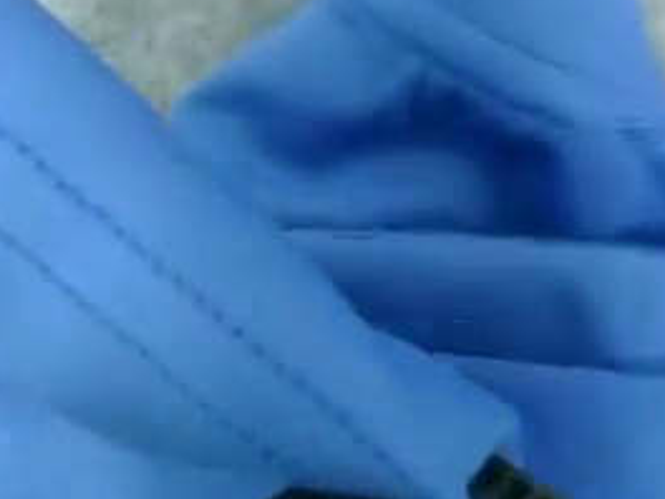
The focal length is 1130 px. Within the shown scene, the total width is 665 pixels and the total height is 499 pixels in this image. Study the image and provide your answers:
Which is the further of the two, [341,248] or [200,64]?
[200,64]

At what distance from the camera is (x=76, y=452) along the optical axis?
14.4cm

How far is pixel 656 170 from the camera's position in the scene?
0.564 ft

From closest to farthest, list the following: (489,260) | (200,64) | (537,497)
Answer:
(537,497), (489,260), (200,64)

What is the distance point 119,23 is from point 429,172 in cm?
7.2

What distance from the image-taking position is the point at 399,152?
177 millimetres

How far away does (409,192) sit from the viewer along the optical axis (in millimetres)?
175

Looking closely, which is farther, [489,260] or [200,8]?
[200,8]

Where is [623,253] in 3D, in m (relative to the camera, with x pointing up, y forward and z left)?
(0.000, 0.166, -0.043)

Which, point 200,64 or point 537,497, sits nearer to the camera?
point 537,497

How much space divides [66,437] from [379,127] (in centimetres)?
6.6

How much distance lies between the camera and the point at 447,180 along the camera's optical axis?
17.5 centimetres

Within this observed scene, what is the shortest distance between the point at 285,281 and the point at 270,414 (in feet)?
0.048

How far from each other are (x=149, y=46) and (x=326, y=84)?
0.162ft

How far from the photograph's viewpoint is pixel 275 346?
12.2 centimetres

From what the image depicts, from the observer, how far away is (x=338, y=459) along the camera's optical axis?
4.85 inches

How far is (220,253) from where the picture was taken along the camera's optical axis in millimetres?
118

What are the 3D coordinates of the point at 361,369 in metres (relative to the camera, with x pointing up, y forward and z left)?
(-0.013, 0.124, -0.003)

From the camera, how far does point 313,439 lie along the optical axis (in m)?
0.123

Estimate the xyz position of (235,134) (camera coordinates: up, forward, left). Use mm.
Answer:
(18, 181, 15)

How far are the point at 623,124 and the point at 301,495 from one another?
0.083m

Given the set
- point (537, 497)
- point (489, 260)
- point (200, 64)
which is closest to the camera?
point (537, 497)
